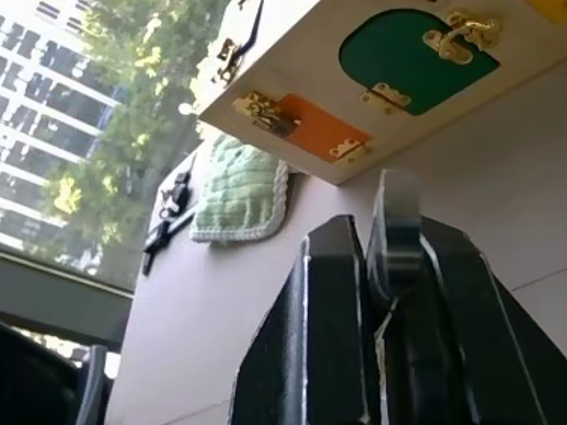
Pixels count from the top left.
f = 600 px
- How far away from the viewer does pixel (480,321) sit? (in centimetres) Return JSON.
- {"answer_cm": 6.8}
- Let me know the depth of pixel (480,9). (in centimetres) Return JSON.
- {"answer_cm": 28.1}
- How much farther off is pixel (350,180) than pixel (442,58)? (in centimetres) Return JSON.
- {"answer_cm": 12.9}
- From the camera, how far is pixel (558,128)? (in centimetres) Return JSON.
- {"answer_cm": 30.4}
- Tell me the distance from the viewpoint to pixel (389,101). (in centimetres) Return JSON.
- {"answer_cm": 34.9}
- how far apart pixel (480,9) and pixel (480,321)
(in centimetres) Return JSON.
- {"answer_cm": 25.1}
